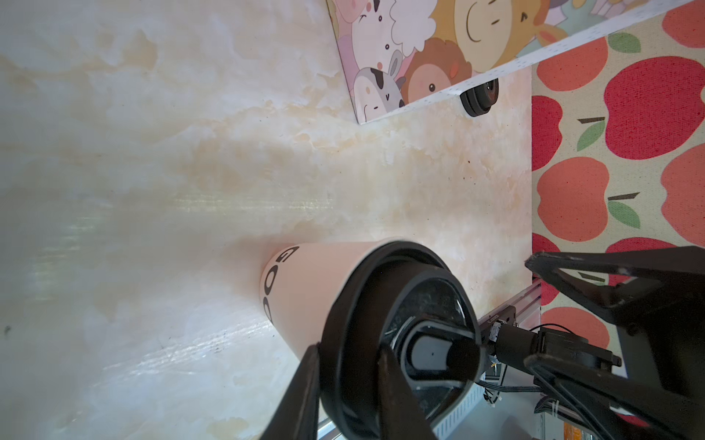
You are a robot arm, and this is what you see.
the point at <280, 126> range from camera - 0.201m
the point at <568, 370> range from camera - 0.121m
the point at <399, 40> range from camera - 0.187m
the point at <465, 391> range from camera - 0.116m
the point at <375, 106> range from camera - 0.228m
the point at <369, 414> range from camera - 0.088m
